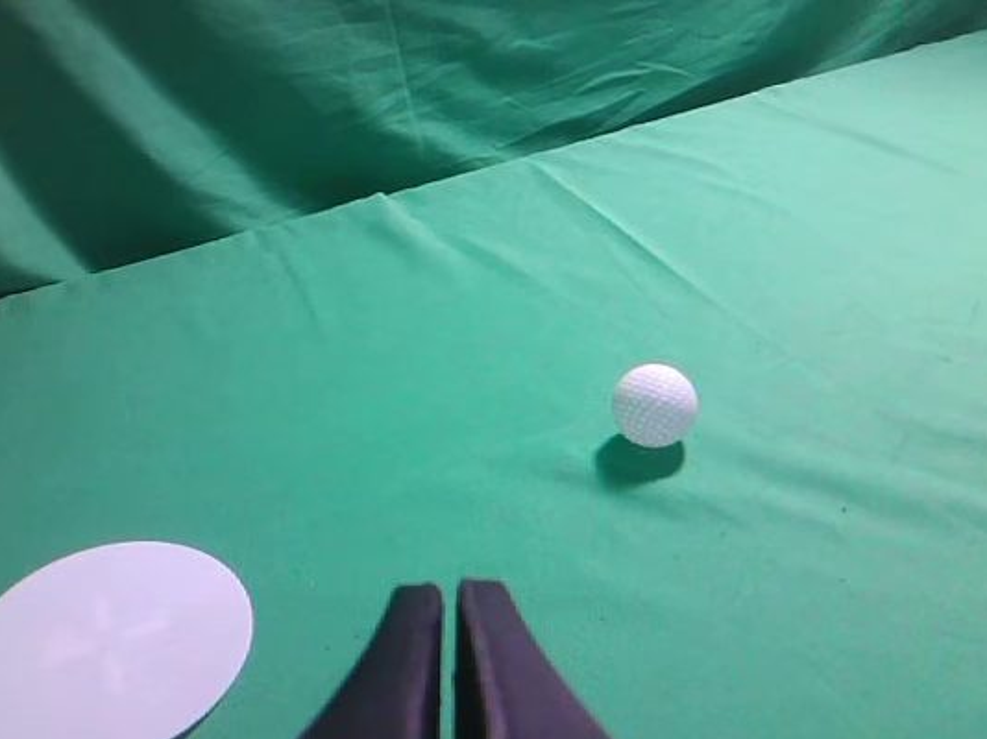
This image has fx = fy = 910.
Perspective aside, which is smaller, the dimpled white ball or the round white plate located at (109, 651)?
The dimpled white ball
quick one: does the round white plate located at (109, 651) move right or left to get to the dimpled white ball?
Right
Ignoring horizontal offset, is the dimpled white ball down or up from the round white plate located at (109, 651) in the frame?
Up
